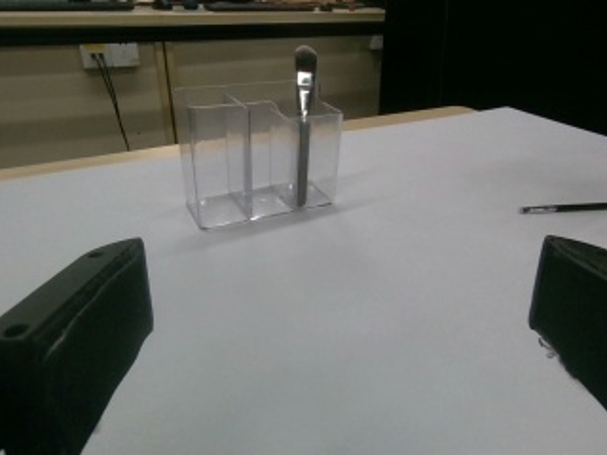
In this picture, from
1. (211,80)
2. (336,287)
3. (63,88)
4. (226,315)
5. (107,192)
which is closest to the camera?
(226,315)

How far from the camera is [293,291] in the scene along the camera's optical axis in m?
0.276

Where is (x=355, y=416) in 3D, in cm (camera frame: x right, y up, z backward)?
(2.5, -9.1, -19.7)

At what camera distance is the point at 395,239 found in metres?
0.335

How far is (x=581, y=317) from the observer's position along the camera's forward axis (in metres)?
0.072

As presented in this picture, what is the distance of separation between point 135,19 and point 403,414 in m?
1.407

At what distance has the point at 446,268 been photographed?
0.303 meters

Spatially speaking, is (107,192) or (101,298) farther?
(107,192)

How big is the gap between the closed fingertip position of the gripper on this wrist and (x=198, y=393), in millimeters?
133

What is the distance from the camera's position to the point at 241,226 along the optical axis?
1.128 feet

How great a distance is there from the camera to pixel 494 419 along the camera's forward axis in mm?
198

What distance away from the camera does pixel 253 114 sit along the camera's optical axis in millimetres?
304

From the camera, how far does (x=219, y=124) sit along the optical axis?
29.6 centimetres

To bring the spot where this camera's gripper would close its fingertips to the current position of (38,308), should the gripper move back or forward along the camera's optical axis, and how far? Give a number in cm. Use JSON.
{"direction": "back", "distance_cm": 5.2}

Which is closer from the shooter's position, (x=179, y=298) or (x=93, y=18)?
(x=179, y=298)

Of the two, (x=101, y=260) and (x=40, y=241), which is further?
(x=40, y=241)

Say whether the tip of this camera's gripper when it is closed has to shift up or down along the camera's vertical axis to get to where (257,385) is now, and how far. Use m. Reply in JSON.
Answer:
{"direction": "down", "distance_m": 0.074}

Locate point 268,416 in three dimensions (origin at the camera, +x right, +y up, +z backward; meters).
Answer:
(-0.017, -0.090, -0.195)

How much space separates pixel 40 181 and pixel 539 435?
1.481 ft

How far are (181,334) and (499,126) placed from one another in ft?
1.851

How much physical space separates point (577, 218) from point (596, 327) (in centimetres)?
37.0

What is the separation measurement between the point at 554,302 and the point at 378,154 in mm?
433

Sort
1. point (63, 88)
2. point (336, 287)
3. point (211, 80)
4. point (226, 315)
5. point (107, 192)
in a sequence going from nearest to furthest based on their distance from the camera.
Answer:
point (226, 315) < point (336, 287) < point (107, 192) < point (63, 88) < point (211, 80)

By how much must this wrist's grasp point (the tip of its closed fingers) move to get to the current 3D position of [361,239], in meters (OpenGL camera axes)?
(0.038, -0.002, -0.220)

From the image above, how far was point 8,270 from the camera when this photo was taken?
284mm

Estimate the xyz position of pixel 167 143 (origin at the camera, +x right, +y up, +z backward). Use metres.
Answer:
(-0.517, 0.321, -1.560)

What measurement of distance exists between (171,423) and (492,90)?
1424mm
